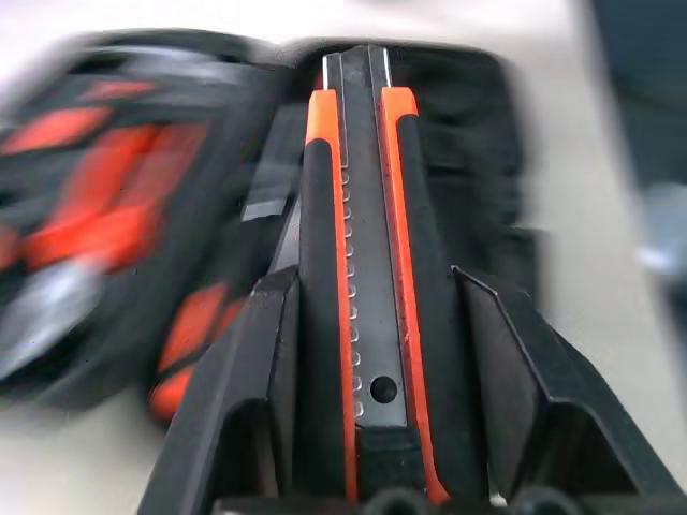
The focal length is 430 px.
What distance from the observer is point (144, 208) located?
0.603 feet

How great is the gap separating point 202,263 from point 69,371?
0.06 metres

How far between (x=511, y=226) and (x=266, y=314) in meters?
0.14

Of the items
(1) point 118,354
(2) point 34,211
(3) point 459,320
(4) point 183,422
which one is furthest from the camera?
(2) point 34,211

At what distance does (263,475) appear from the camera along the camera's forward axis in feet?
0.20

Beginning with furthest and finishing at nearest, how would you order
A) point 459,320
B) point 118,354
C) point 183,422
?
point 118,354 > point 459,320 > point 183,422

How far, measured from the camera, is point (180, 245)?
6.89 inches

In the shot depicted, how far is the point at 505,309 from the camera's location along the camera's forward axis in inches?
2.69

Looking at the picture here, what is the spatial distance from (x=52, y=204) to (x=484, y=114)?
0.694 feet

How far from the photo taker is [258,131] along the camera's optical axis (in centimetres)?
22.1

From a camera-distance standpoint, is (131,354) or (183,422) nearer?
(183,422)

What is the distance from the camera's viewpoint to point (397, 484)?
0.07 meters

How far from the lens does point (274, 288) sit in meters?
0.08

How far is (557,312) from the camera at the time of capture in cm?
17.7

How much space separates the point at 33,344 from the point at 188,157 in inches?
4.01

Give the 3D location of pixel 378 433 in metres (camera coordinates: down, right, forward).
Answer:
(0.029, 0.006, 0.070)

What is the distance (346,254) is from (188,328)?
0.09 metres

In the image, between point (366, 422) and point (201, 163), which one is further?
point (201, 163)

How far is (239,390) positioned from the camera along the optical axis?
5.7 cm

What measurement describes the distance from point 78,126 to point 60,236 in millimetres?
79

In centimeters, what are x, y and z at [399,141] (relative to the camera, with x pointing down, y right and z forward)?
(-2.8, 1.4, 10.0)

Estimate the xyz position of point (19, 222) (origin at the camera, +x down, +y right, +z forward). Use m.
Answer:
(-0.016, -0.143, 0.185)

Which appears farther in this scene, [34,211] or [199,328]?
[34,211]
